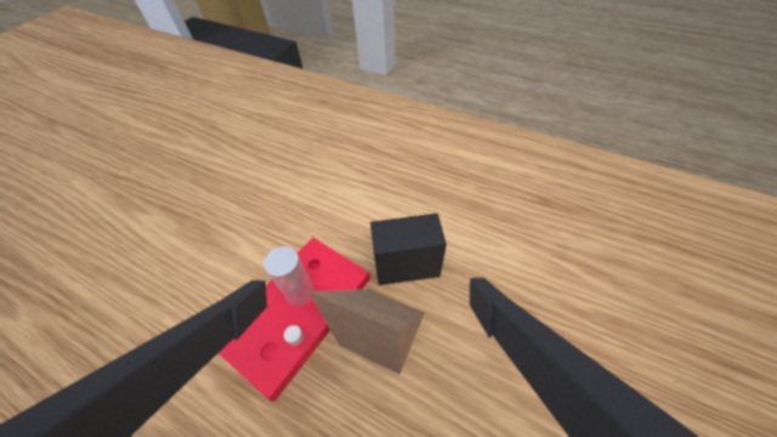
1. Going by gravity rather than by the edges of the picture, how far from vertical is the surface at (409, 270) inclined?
0°.
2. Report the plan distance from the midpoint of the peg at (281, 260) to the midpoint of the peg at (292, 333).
3.9 cm.
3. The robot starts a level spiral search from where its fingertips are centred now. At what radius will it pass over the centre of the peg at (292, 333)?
7.9 cm.
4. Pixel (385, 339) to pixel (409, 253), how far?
8.6 cm.
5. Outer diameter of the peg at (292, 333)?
1.3 cm.
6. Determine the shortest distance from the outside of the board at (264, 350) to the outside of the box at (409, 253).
0.6 cm.
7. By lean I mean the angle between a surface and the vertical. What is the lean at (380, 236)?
90°.
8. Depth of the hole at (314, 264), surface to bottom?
0.8 cm.
